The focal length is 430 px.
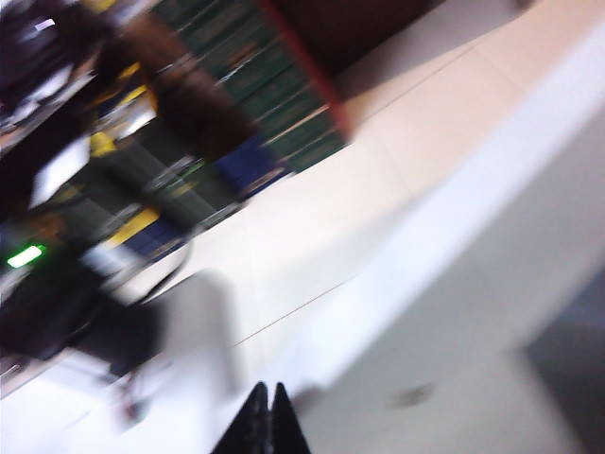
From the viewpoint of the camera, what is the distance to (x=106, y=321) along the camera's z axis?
0.36 metres

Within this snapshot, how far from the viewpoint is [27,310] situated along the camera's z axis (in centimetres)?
29.3

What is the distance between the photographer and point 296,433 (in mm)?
80

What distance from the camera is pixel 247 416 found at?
8.3 cm

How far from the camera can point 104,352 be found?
357mm

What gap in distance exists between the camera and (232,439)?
3.05 inches
